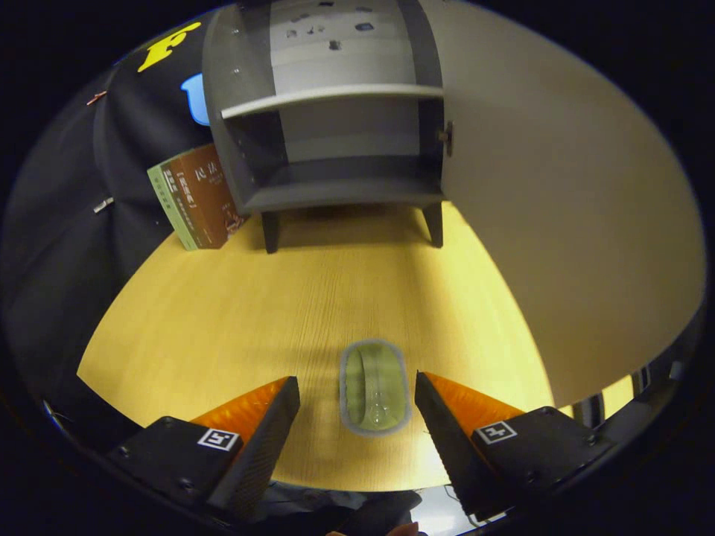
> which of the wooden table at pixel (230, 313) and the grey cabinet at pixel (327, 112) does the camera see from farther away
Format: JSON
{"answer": "grey cabinet"}
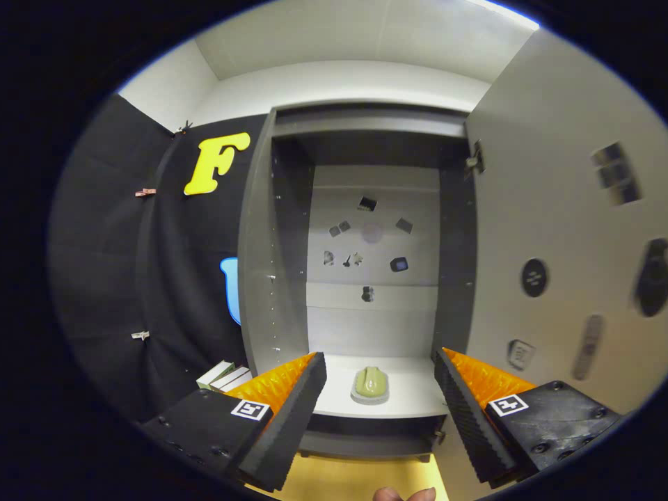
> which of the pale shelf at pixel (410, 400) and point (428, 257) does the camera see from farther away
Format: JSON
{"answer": "point (428, 257)"}
